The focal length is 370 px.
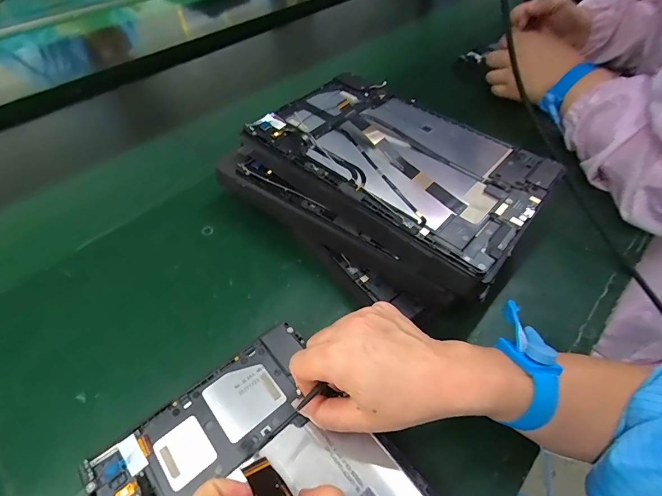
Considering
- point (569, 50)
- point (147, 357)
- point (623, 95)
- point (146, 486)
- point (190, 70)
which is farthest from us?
point (190, 70)

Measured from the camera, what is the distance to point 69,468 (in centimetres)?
23.8

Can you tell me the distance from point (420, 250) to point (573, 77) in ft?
1.086

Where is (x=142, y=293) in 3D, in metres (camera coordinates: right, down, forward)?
(-0.163, 0.040, 0.319)

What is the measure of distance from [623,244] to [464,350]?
0.835 ft

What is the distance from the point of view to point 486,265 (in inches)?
9.56

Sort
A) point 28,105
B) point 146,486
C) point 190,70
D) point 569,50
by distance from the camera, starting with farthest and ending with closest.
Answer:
point 190,70
point 28,105
point 569,50
point 146,486

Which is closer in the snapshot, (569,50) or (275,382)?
(275,382)

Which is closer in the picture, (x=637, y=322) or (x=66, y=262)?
(x=66, y=262)

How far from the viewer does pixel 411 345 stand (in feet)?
0.673

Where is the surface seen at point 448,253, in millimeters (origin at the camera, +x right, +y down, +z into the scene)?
(80, 4, 250)

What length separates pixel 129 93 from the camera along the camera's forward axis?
48.57 inches

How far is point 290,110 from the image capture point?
36.3cm

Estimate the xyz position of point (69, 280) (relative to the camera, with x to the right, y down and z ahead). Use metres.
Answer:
(-0.231, 0.029, 0.327)

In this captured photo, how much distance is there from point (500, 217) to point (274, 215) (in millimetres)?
190

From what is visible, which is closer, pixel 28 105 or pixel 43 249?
pixel 43 249

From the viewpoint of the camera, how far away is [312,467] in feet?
0.876

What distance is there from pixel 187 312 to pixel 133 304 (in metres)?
0.048

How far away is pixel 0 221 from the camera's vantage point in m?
0.419

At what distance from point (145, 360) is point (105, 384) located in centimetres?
2.9

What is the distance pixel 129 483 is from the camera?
211mm

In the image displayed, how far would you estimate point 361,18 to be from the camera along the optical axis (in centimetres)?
125.0

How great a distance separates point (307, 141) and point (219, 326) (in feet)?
0.569
